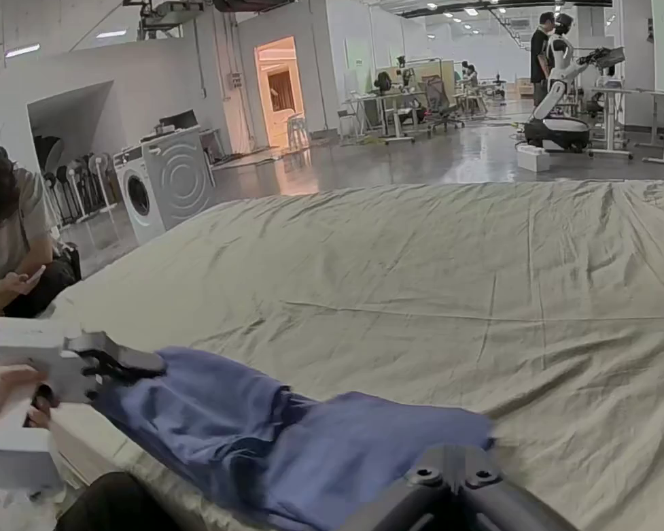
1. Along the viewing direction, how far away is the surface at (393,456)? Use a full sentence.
The estimated depth of the surface at (393,456) from the camera is 28 centimetres.
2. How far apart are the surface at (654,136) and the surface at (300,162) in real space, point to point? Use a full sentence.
The distance separating the surface at (654,136) and the surface at (300,162) is roughly 489 centimetres.
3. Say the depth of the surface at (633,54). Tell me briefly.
The surface at (633,54) sits 366 centimetres from the camera.
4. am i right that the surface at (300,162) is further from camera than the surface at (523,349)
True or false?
true
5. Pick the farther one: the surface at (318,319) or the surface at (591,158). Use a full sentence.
Checking the surface at (318,319) against the surface at (591,158), the farther from the camera turns out to be the surface at (591,158).
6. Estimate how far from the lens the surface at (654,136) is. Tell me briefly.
The surface at (654,136) sits 333 centimetres from the camera.
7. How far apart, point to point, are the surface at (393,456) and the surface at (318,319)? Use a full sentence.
A string stretched from the surface at (393,456) to the surface at (318,319) would measure 35 centimetres.
